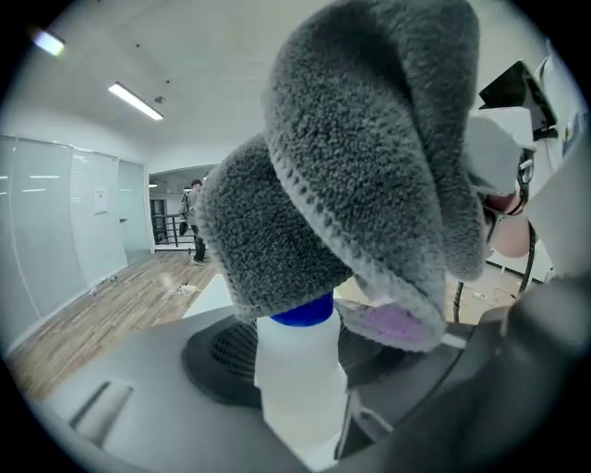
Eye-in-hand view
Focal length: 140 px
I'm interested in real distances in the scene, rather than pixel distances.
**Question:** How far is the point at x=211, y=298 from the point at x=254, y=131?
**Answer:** Straight line: 3.6 m.

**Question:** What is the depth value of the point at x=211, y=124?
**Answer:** Maybe 2.5 m.

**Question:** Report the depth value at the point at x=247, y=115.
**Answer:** About 2.6 m from the camera.

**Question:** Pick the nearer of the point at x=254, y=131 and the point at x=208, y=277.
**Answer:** The nearer one is the point at x=208, y=277.

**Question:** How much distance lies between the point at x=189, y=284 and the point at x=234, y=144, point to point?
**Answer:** Just about 3.1 m.

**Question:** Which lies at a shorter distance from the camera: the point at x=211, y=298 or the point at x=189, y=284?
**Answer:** The point at x=211, y=298, it seems.

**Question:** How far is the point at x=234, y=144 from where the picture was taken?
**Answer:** Close to 2.8 m.

